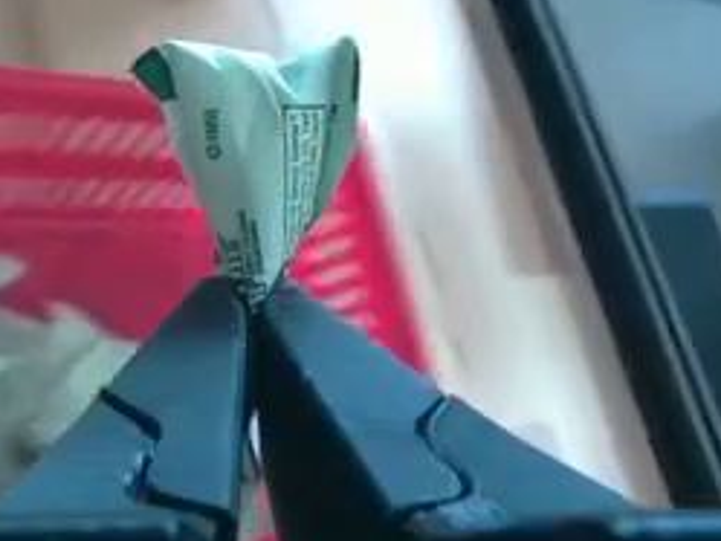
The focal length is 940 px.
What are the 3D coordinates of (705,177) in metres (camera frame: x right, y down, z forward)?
(0.804, -0.230, 2.430)

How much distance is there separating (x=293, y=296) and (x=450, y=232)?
0.262 m

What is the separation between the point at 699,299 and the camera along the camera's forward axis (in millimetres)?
2204

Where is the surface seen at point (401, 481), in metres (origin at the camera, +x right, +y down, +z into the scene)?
(0.002, 0.014, 0.065)

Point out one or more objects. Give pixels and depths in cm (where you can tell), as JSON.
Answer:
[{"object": "green wrapper", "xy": [259, 137]}, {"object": "red basket", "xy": [79, 146], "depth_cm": 21.8}]

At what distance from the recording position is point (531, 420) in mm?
352

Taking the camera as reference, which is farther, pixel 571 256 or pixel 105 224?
pixel 571 256

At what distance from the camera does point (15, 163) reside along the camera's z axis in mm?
213

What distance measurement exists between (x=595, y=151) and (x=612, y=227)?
0.032 meters

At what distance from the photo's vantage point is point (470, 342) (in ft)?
1.134

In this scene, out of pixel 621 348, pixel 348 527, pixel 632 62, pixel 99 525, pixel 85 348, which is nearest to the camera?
pixel 99 525

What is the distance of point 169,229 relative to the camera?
26.8 centimetres

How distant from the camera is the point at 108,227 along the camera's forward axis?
0.254m

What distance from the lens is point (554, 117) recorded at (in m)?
0.422

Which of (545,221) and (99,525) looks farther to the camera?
(545,221)

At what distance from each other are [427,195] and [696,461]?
0.461 ft

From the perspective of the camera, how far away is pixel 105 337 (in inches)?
9.25

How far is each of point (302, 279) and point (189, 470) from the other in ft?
0.650
